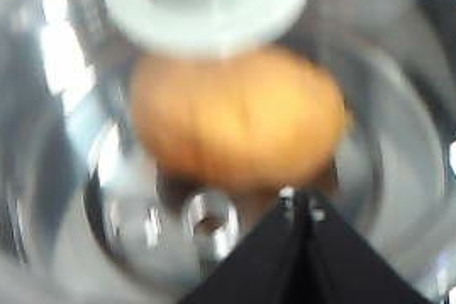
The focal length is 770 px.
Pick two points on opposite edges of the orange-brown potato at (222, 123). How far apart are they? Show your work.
True size ≈ 9.5 cm
Edges: (134, 129), (349, 115)
Size in the image = √((349 − 134)² + (129 − 115)²) = 215 px
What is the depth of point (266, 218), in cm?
11.8
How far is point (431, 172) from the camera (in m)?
0.340
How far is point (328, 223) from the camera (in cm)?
11.4
